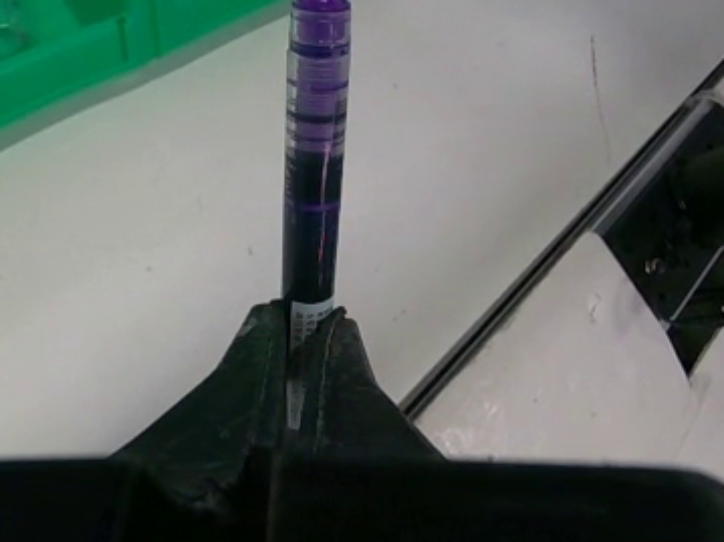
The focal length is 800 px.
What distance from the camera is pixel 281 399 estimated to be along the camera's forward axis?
0.100m

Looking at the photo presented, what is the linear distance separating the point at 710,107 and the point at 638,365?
234 millimetres

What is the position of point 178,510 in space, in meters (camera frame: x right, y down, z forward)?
(-0.010, 0.013, 0.043)

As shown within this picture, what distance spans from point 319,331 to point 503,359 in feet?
1.110

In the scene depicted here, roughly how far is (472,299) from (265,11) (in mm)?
201

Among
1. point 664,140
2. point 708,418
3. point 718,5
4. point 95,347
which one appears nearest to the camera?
point 95,347

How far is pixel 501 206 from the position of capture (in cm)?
49.0

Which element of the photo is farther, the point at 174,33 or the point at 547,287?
the point at 547,287

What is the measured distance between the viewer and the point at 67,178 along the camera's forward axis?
1.165ft

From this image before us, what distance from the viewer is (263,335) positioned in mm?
126

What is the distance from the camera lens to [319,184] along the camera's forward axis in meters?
0.129

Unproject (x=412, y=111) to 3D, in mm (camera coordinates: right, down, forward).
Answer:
(30, -95, 471)

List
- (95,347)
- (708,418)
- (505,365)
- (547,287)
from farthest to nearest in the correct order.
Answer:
(708,418), (547,287), (505,365), (95,347)

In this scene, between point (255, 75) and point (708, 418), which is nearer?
point (255, 75)

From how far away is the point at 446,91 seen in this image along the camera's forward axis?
0.490m

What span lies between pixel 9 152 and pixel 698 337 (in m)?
0.454

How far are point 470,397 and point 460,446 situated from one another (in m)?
0.027

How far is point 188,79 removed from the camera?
1.308 feet

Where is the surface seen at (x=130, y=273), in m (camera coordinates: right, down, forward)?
(-0.106, 0.001, 0.360)

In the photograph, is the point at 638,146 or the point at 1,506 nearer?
the point at 1,506

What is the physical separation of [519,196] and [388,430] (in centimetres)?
42.7

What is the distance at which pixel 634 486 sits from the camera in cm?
3.4

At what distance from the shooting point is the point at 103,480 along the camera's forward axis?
38 millimetres
